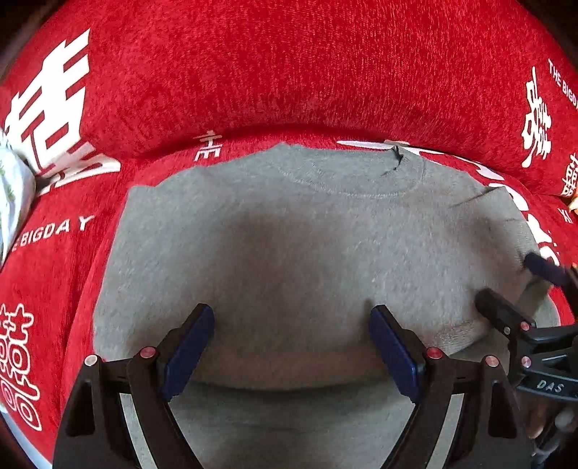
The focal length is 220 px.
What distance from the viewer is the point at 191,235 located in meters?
0.155

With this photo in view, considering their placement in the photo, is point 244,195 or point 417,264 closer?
point 417,264

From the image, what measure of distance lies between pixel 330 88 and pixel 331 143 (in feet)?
0.256

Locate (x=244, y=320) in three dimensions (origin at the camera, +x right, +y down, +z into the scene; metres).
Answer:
(-0.026, 0.041, 0.116)

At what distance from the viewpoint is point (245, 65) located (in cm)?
15.5

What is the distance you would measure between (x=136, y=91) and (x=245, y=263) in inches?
8.97

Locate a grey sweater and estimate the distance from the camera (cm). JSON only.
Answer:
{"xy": [289, 224], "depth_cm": 16.3}

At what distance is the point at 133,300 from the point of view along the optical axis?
11.2cm

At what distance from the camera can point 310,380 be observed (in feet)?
0.318

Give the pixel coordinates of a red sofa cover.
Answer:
(64, 288)

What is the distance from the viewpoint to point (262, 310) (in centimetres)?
12.1

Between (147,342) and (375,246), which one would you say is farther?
(375,246)

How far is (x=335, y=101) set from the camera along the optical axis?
193mm

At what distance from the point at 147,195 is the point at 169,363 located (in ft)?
0.516

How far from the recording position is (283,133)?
24.4 cm

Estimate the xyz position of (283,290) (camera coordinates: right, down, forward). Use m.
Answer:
(-0.005, 0.026, 0.130)

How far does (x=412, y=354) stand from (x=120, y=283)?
16.6cm

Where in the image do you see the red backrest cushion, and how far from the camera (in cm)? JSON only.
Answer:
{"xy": [289, 71], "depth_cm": 16.4}

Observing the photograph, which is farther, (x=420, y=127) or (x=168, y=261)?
(x=420, y=127)

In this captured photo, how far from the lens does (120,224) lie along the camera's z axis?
143 mm
